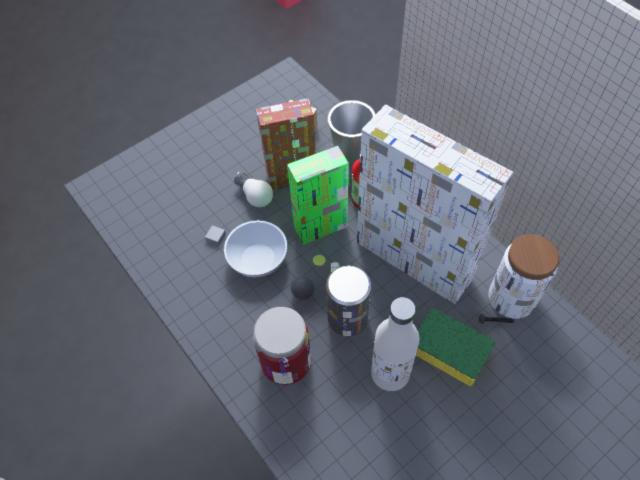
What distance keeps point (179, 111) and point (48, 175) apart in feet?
1.801

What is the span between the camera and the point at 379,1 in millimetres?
2805

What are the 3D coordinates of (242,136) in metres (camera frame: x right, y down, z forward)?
(-0.153, -0.204, 1.238)

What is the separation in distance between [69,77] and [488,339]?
2254mm

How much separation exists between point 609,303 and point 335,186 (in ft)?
2.919

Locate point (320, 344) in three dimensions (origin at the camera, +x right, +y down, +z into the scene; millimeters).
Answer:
(1, 167, 1005)

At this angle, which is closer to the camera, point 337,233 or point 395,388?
point 395,388

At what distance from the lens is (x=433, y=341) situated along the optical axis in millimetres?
963

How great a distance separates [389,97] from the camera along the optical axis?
2499 mm

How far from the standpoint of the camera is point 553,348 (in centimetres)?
99.1

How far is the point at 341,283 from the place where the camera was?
0.924 m

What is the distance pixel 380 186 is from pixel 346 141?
0.214m

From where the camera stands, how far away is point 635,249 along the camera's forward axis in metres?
1.351

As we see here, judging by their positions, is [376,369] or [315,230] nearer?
[376,369]

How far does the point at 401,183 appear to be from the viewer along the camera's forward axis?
882 millimetres

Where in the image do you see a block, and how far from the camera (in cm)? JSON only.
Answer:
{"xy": [215, 235], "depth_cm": 110.2}

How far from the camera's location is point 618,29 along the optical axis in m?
1.086

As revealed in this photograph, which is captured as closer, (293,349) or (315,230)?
(293,349)
